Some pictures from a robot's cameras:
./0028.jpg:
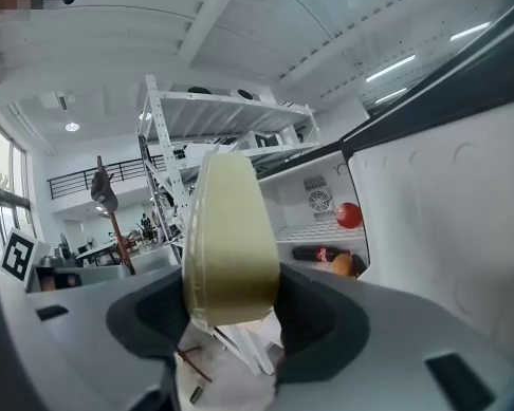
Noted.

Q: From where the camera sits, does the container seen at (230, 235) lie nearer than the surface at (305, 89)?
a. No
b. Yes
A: b. Yes
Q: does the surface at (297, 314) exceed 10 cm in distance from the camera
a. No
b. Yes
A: a. No
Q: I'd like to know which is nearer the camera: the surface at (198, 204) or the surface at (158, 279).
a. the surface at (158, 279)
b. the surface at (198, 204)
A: a. the surface at (158, 279)
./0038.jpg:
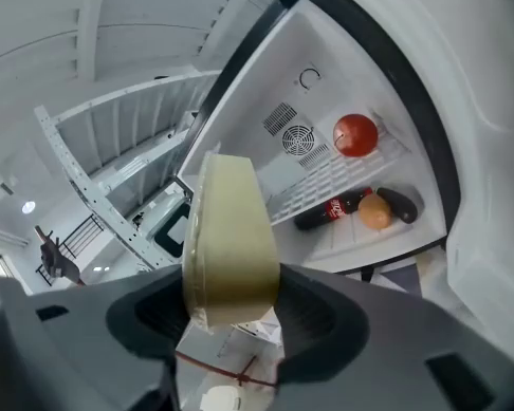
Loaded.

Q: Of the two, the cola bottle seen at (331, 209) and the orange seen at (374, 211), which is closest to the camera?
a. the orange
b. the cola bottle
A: a. the orange
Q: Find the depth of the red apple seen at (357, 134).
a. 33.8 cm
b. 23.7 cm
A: b. 23.7 cm
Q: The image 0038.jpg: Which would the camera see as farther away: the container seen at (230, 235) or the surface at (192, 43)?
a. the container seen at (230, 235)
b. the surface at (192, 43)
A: b. the surface at (192, 43)
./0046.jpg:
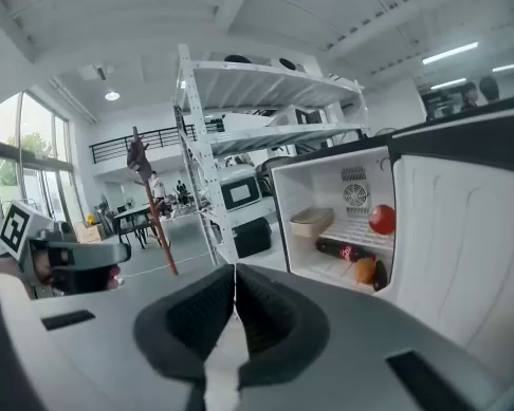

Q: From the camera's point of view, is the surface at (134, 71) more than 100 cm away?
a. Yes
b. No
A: a. Yes
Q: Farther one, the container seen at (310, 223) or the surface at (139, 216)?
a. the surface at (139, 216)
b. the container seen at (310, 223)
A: a. the surface at (139, 216)
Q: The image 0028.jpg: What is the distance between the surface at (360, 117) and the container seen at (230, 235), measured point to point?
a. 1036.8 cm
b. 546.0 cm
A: b. 546.0 cm
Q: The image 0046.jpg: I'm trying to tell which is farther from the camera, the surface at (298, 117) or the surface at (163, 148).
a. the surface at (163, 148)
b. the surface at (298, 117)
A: a. the surface at (163, 148)
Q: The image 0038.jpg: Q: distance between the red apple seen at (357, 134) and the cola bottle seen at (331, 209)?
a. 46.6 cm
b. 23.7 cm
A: b. 23.7 cm
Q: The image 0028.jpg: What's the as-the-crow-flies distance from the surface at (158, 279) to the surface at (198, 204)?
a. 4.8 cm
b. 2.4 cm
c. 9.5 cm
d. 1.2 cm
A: a. 4.8 cm
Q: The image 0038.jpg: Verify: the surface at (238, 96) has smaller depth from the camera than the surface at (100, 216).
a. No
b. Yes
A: b. Yes
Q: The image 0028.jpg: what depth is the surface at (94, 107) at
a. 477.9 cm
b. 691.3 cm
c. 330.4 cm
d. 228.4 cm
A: d. 228.4 cm
